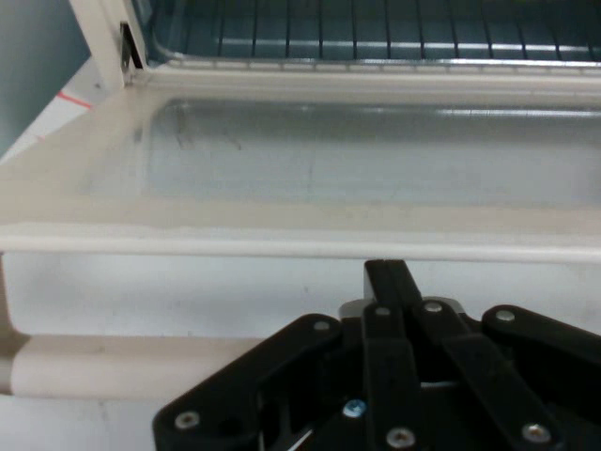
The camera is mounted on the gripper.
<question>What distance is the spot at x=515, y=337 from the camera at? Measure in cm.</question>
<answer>13.8 centimeters.</answer>
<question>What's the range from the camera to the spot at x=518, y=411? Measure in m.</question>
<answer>0.099 meters.</answer>
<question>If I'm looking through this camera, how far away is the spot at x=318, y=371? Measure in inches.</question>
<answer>5.3 inches.</answer>
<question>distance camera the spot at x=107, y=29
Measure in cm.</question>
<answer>35.2 centimeters.</answer>
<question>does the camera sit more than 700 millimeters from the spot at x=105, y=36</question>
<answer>No.</answer>
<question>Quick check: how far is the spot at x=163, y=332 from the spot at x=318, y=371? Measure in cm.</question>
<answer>21.5 centimeters.</answer>
